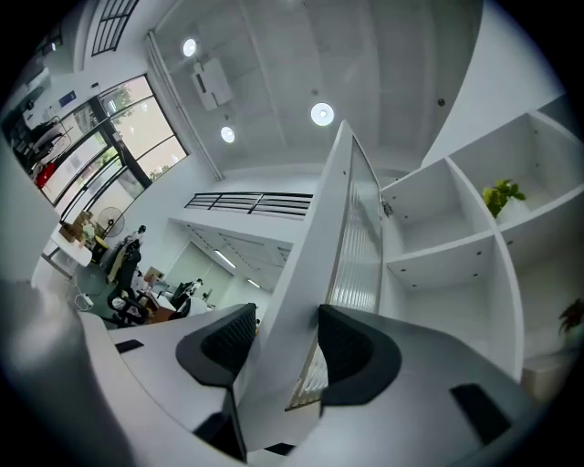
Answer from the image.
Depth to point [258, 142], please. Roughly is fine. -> Point [258, 142] sits about 3.8 metres away.
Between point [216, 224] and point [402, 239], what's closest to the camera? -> It looks like point [402, 239] is nearer.
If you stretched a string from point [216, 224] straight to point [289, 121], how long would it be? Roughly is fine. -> About 3.3 metres.
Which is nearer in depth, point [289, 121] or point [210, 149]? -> That's point [289, 121].
